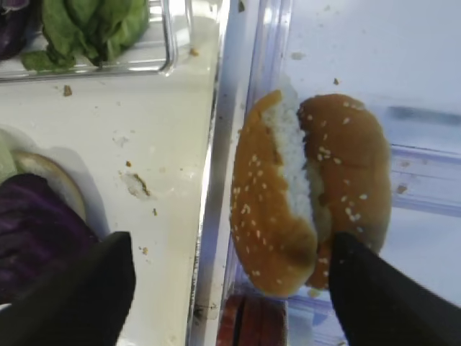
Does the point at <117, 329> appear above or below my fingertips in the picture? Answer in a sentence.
The point at <117, 329> appears below the fingertips in the picture.

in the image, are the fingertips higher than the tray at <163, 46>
No.

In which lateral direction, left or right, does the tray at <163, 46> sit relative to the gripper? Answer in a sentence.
Measured against the claw, the tray at <163, 46> lies left.

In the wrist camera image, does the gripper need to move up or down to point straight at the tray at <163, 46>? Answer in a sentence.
For pointing at the tray at <163, 46>, the required shift in the wrist image is up.

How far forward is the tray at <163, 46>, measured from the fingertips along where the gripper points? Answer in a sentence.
Projected onto the approach axis, the distance from the fingertips to the tray at <163, 46> comes to 11.9 cm.

